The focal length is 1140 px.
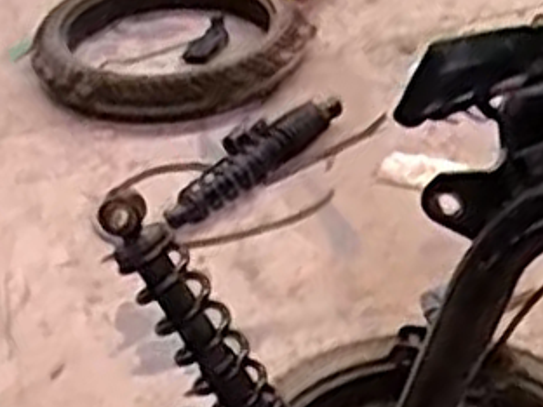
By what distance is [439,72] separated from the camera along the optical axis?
54.9 cm

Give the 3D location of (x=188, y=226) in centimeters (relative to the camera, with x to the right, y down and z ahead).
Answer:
(-9.8, 2.8, 135.7)

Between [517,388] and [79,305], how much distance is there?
48.3 cm

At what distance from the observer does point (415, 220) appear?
4.457 feet

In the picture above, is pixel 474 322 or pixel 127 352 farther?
pixel 127 352

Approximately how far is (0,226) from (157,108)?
284 mm

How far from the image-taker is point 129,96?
1.530m

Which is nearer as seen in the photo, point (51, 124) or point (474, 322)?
point (474, 322)

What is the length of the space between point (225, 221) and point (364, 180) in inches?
7.62

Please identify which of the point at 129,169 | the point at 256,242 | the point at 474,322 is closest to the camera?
the point at 474,322

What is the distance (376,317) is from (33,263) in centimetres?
40.6

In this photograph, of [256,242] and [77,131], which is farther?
[77,131]

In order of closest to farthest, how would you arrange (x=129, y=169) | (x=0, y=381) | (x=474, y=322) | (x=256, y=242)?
(x=474, y=322) < (x=0, y=381) < (x=256, y=242) < (x=129, y=169)

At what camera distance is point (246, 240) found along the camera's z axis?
1.323 meters

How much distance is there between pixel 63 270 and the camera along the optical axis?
130.0 centimetres

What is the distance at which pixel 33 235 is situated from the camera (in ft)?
4.522

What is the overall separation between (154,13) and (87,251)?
556 millimetres

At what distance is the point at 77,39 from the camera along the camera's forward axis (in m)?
1.770

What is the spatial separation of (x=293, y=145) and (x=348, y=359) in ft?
1.501

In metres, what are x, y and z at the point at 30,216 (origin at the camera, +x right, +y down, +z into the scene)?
(-0.296, 0.016, 1.390)

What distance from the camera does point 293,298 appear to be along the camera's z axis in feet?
4.037

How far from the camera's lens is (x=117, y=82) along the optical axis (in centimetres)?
153.4

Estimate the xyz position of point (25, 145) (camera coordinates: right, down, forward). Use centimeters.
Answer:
(-33.2, -7.9, 152.3)
